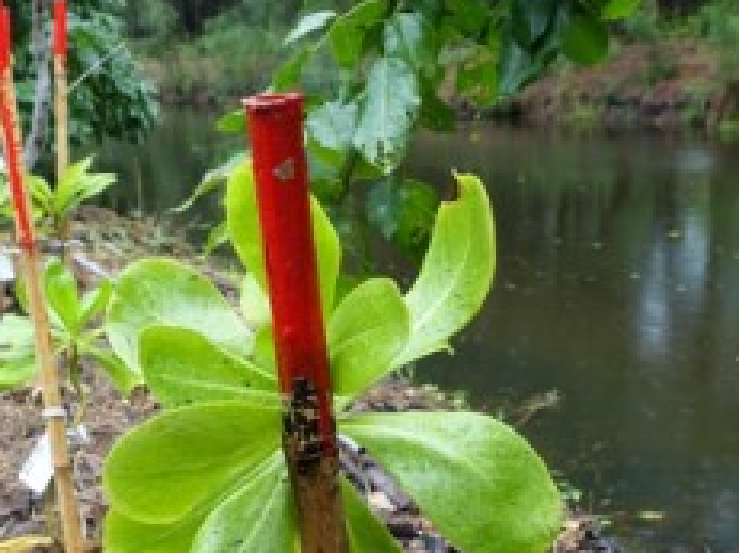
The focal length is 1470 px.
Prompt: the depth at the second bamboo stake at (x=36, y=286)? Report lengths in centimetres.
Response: The depth is 167.9 cm.

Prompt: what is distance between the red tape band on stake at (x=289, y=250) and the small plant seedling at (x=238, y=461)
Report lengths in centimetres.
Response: I get 13.6 cm.

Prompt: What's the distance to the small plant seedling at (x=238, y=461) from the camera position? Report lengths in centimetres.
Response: I'd say 77.5 cm.

